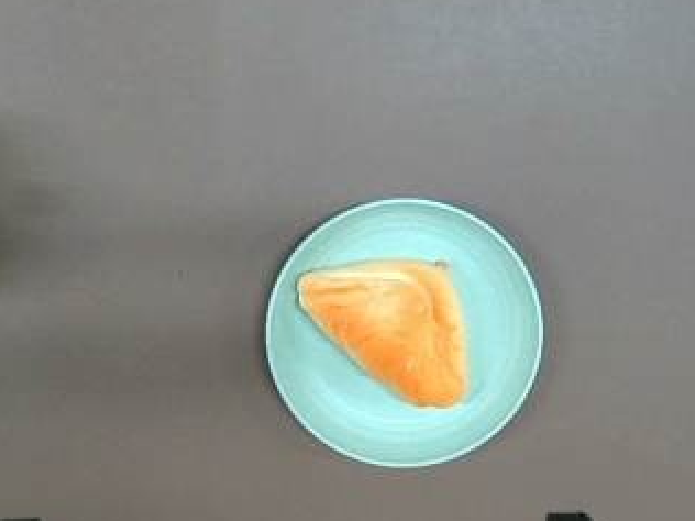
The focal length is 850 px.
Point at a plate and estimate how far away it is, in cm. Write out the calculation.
Position in the image: (331, 394)
Edge pixels: (267, 334), (542, 334)
Size in the image = 542 − 267 = 275 px
Physical size ≈ 19.9 cm
Depth = focal length × physical size / size in the image = 850 × 19.9 / 275 = 61.5 cm
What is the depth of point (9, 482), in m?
0.645
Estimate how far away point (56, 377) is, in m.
0.634
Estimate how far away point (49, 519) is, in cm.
64.8
